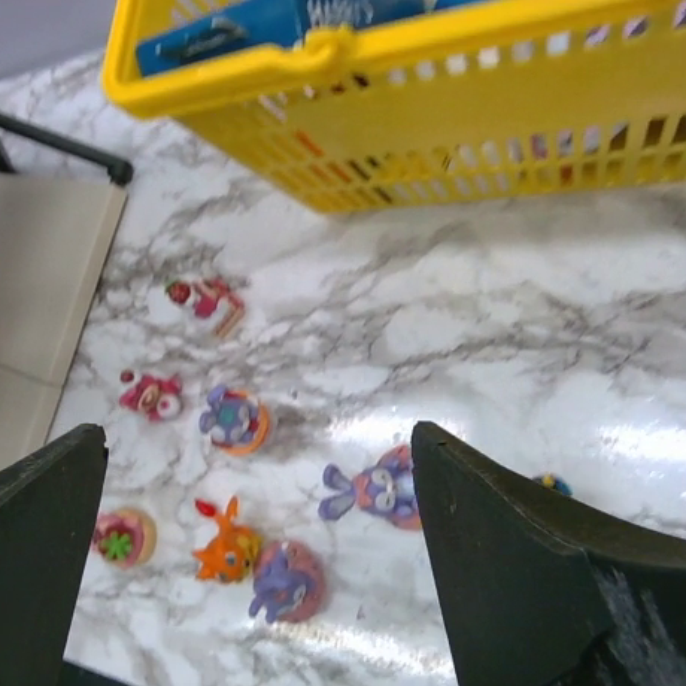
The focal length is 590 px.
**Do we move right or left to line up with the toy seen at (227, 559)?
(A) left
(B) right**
(A) left

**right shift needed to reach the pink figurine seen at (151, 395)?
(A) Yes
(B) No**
(B) No

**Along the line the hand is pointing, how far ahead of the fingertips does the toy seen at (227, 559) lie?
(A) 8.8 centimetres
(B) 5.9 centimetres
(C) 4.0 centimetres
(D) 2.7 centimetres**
(A) 8.8 centimetres

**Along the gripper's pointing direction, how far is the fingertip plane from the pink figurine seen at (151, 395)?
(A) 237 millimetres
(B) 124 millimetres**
(A) 237 millimetres

